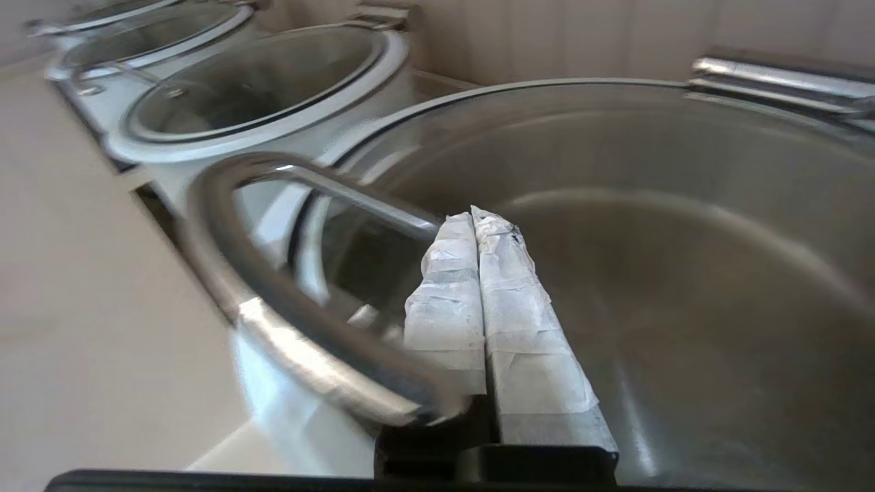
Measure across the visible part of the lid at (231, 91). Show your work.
Real size ≈ 27.9 cm
Endpoints: (127, 129), (384, 37)
Apparent size = √((384 - 127)² + (129 - 37)²) = 273 px
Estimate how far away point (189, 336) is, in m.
0.367
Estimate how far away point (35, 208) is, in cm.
60.4
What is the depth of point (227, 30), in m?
0.699
